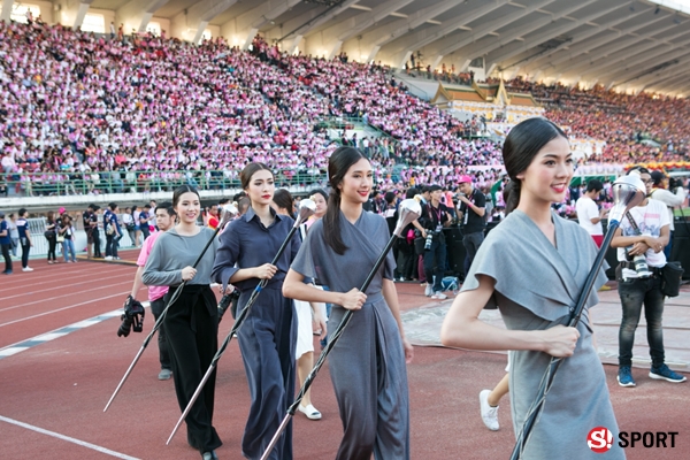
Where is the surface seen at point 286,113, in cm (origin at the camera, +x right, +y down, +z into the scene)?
(-308, -620, 3753)

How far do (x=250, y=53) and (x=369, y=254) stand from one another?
140ft

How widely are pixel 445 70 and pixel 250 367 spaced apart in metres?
56.6

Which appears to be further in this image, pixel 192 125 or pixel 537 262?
pixel 192 125

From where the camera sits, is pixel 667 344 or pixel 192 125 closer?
pixel 667 344

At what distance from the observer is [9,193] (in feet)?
74.2

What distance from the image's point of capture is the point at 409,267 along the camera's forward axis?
1405 centimetres

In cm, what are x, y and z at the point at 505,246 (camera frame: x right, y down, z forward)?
(50, 5, 219)

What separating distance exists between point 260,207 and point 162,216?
9.68ft

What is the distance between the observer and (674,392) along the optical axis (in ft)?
18.8

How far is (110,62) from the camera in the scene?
32.8 m

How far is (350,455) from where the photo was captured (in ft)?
11.7

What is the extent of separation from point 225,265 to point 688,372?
166 inches

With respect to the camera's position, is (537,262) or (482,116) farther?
(482,116)

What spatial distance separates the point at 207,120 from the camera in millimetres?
31969

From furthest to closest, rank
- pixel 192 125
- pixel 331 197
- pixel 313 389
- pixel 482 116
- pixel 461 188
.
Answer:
pixel 482 116 → pixel 192 125 → pixel 461 188 → pixel 313 389 → pixel 331 197

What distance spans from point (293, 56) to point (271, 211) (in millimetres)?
43185

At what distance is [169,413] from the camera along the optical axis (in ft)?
20.3

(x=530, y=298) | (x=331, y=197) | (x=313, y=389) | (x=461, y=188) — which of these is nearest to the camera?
(x=530, y=298)

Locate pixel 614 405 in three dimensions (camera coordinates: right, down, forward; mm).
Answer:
(2101, 1366, 5504)

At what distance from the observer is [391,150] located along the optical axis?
121 ft

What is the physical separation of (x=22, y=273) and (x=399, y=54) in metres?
40.9

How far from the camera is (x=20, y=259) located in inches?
867
